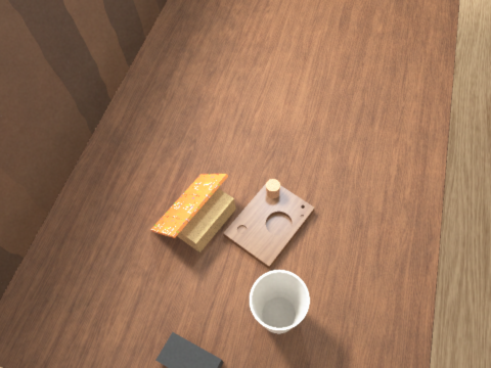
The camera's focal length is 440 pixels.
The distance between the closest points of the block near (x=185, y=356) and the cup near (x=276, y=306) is 8.0 cm.
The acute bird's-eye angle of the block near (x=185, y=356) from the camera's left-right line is 29 degrees.
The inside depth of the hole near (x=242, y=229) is 0.5 cm.
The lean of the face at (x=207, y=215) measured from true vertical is 90 degrees.
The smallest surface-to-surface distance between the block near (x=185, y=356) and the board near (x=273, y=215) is 17.1 cm.
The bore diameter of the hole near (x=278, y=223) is 4.9 cm.
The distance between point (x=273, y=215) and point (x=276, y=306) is 17.0 cm.
